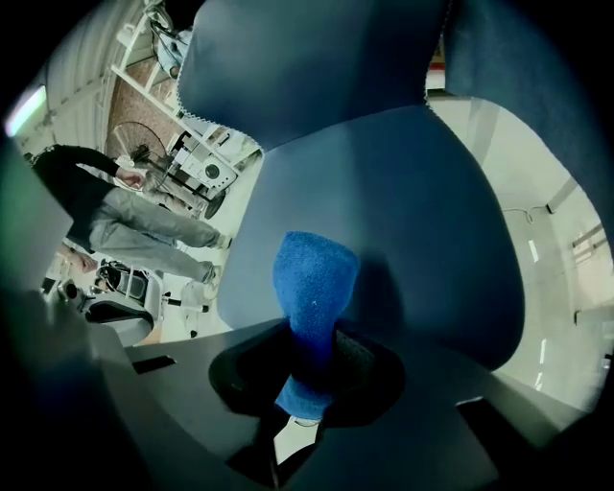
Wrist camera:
Depth reading at the seat located at [413, 220]? Use a full sentence.
In this image, the depth of the seat located at [413, 220] is roughly 4.5 inches.
depth of the cloth located at [313, 287]
Use a full sentence.
The cloth located at [313, 287] sits 3.6 inches from the camera.
Do you think the point at [408, 254] or the point at [243, 172] is closer to the camera? Use a full sentence.
Looking at the point at [408, 254] and the point at [243, 172], what sits nearer the lens is the point at [408, 254].
Depth estimate for the point at [218, 243], please. Use a full sentence.
In this image, the depth of the point at [218, 243] is roughly 39.7 inches.
Can you tell how far the point at [406, 296] is from the camera? Use a full sentence.
The photo places the point at [406, 296] at a depth of 3.8 inches.
How far back from the lens is the point at [408, 233]? Use a full sentence.
From the lens, the point at [408, 233] is about 4.4 inches away.
For the point at [268, 253] and the point at [373, 283], whose distance to the camera is larger? Use a full sentence.
In terms of distance to the camera, between the point at [268, 253] and the point at [373, 283] the larger belongs to the point at [268, 253].
In three-dimensional space, how far apart are the seat located at [413, 220] and the cloth located at [313, 287]? Use a full sentence.
Going straight from the seat located at [413, 220] to the cloth located at [313, 287] covers 4.2 inches.
